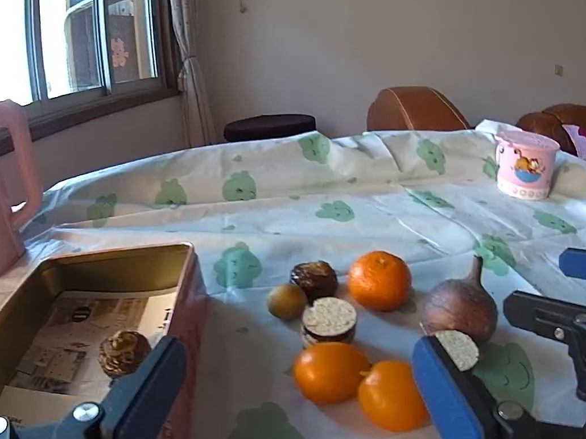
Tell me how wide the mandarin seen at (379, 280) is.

roughly 4.5 cm

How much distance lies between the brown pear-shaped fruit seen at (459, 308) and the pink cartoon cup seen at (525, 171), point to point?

roughly 34.0 cm

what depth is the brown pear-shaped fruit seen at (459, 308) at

roughly 18.3 cm

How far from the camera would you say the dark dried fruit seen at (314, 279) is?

roughly 25.2 cm

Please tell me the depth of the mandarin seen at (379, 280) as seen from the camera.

roughly 23.0 cm

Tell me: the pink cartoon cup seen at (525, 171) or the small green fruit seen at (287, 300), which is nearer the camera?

the small green fruit

